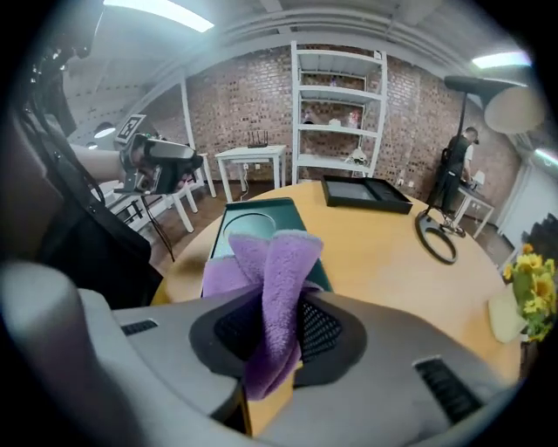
> Tell me how far it is between the cloth near x=280, y=263 and pixel x=340, y=163.
about 1.713 meters
> Going by depth from the camera, is pixel x=280, y=278 the nearer one relative to pixel x=178, y=128? Answer yes or no.
yes
> Report the depth value at pixel x=286, y=137.
about 1.988 meters
> please estimate depth for pixel x=340, y=163
about 1.458 meters
